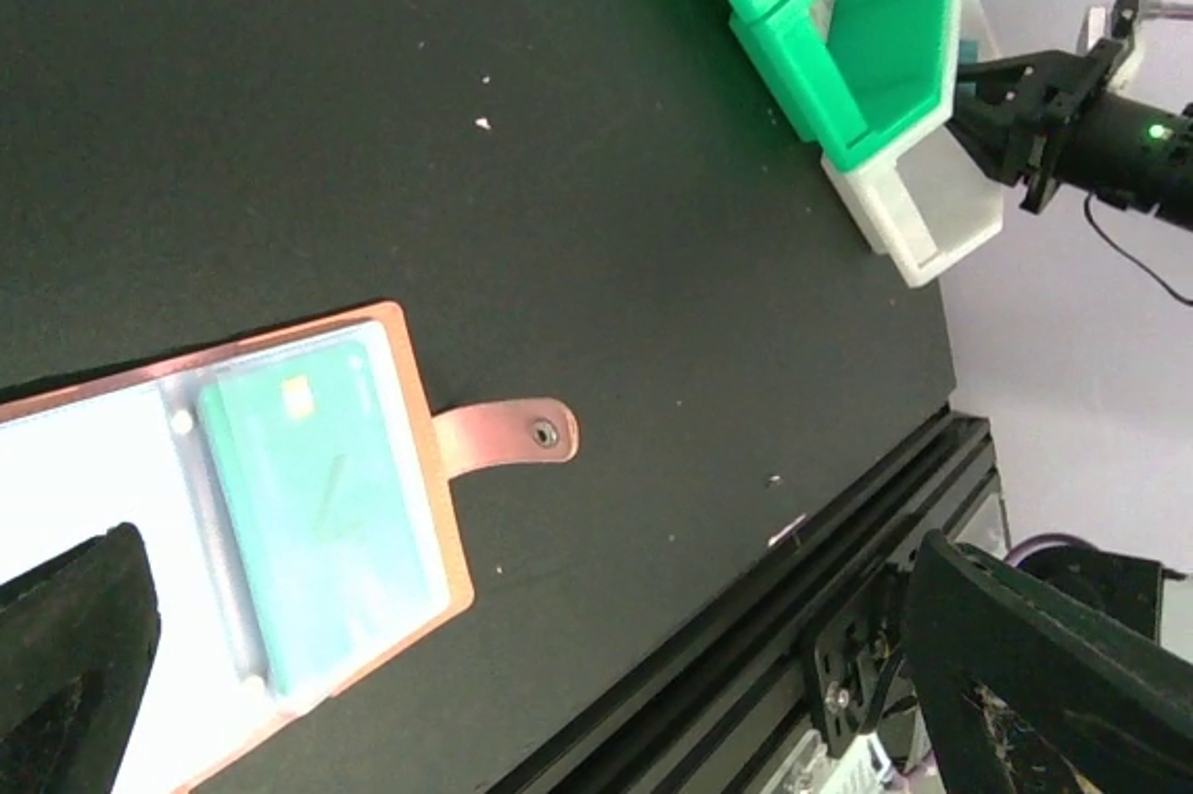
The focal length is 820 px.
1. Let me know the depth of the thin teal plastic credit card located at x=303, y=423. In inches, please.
8.9in
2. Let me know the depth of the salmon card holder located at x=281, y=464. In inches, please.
8.7in
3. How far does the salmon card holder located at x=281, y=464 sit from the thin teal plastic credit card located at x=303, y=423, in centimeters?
1.3cm
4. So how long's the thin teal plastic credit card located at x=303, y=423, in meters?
0.092m
